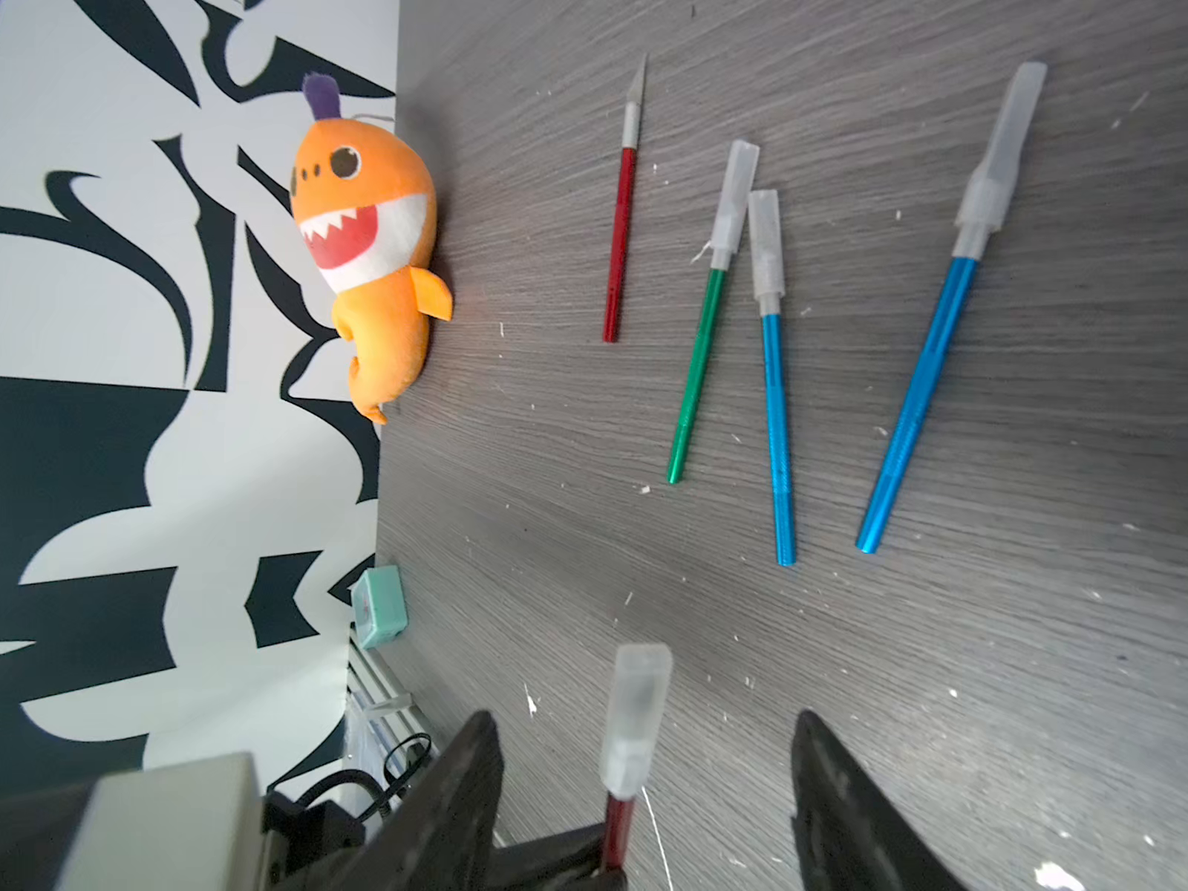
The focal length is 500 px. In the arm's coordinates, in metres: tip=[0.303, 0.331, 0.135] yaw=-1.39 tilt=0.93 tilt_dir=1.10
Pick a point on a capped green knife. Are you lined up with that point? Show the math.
Capped green knife: at (701, 348)
Spot straight below the gripper: (898, 615)
Offset right in the image ~ -0.081 m
Offset up in the image ~ 0.100 m
Image right, in the arm's axes = (cos(yaw), sin(yaw)) = (cos(-1.39), sin(-1.39)) = (0.180, -0.984)
Image up, in the arm's axes = (-sin(yaw), cos(yaw)) = (0.984, 0.180)
Move = offset right * image right + offset up * image up = -0.081 * (0.180, -0.984) + 0.100 * (0.984, 0.180) = (0.084, 0.098) m
New position = tip + move = (0.303, 0.331) + (0.084, 0.098) = (0.387, 0.429) m
Length of the move = sqrt(0.084**2 + 0.098**2) = 0.129 m
Lined up (within 0.02 m)? 0.129 >= 0.02, so no
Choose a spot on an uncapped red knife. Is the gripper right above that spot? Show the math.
Uncapped red knife: at (619, 231)
Spot straight below the gripper: (898, 615)
Offset right in the image ~ -0.136 m
Offset up in the image ~ 0.168 m
Image right, in the arm's axes = (cos(yaw), sin(yaw)) = (cos(-1.39), sin(-1.39)) = (0.180, -0.984)
Image up, in the arm's axes = (-sin(yaw), cos(yaw)) = (0.984, 0.180)
Move = offset right * image right + offset up * image up = -0.136 * (0.180, -0.984) + 0.168 * (0.984, 0.180) = (0.141, 0.164) m
New position = tip + move = (0.303, 0.331) + (0.141, 0.164) = (0.444, 0.495) m
Length of the move = sqrt(0.141**2 + 0.164**2) = 0.216 m
Lined up (within 0.02 m)? 0.216 >= 0.02, so no
